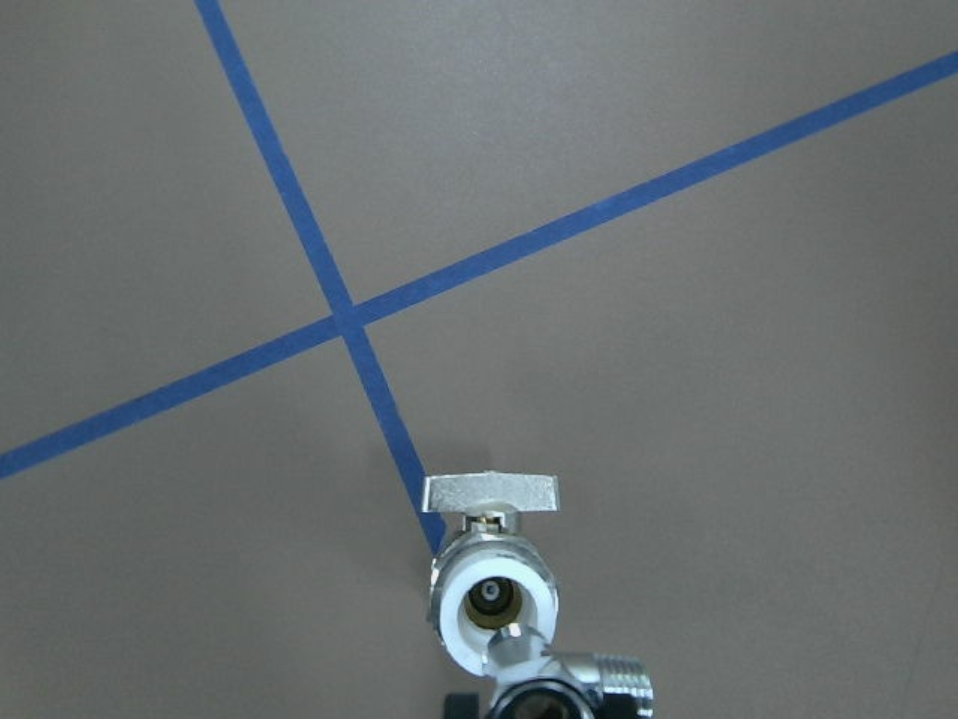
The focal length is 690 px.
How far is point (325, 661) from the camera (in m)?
0.28
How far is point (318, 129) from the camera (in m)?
0.32
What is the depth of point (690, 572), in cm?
29.1
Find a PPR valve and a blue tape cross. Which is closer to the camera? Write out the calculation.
PPR valve: pixel (490, 580), depth ≈ 22.8 cm
Blue tape cross: pixel (348, 321), depth ≈ 30.3 cm
Compare the depths: 22.8 < 30.3
Answer: PPR valve
